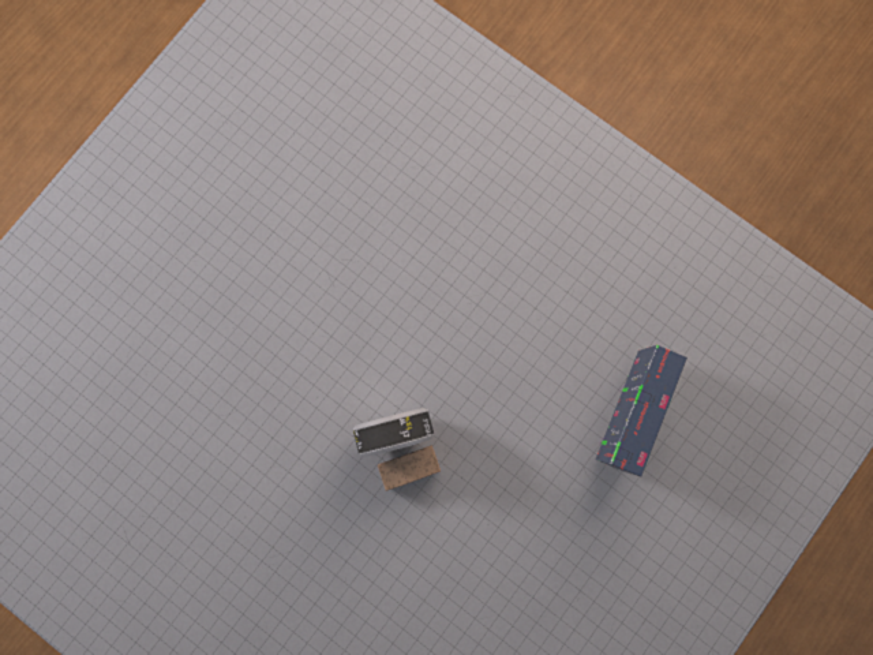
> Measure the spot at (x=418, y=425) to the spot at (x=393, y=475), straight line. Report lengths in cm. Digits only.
7.7
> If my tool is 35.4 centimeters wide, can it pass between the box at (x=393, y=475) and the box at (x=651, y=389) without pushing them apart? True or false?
False
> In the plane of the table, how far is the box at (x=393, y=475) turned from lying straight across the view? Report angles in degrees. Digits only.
19
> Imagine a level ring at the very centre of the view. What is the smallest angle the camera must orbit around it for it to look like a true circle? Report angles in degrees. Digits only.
7
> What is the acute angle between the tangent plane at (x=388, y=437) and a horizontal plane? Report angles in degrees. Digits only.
6
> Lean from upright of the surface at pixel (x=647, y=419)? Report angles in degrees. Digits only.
90
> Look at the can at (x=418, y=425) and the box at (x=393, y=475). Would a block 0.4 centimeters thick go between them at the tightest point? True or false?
True
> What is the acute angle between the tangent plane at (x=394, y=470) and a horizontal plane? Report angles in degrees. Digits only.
1
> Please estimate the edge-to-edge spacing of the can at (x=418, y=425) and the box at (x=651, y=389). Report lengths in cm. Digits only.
18.7
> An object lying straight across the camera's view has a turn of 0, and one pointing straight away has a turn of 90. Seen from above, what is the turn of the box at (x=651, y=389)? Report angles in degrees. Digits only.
67
